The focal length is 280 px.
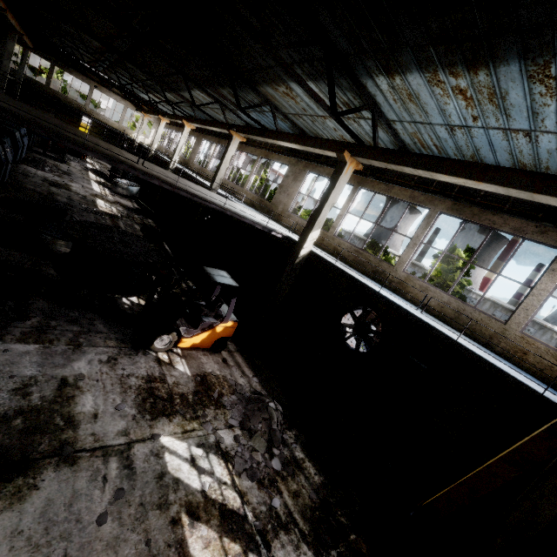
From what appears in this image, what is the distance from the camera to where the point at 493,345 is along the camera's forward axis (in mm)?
8602

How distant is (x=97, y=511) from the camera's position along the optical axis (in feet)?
13.1

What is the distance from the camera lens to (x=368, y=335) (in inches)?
454

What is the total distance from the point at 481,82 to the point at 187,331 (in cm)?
967

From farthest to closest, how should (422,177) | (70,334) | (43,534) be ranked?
(422,177)
(70,334)
(43,534)

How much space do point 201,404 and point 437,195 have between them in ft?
35.6

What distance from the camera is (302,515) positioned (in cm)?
539

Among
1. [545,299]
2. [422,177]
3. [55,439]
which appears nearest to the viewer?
[55,439]

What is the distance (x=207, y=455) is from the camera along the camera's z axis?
559cm

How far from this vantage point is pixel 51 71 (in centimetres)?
3388

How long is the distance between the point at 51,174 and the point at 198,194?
1557 cm

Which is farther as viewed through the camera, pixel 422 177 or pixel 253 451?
pixel 422 177

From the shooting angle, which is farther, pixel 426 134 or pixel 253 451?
pixel 426 134

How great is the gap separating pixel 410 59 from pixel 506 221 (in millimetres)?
5829

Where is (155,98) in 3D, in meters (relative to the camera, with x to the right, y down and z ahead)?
(-14.87, -21.70, 33.62)

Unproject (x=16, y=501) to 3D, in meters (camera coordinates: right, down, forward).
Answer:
(-3.48, 2.96, 3.69)

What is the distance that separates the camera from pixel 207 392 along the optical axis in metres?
7.19

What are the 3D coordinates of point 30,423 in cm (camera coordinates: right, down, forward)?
(-410, 240, 461)

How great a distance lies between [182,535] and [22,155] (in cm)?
2360

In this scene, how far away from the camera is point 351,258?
42.6 ft

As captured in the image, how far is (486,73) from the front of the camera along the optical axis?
618 cm

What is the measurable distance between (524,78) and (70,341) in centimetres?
1156

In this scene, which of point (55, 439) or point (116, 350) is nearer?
point (55, 439)
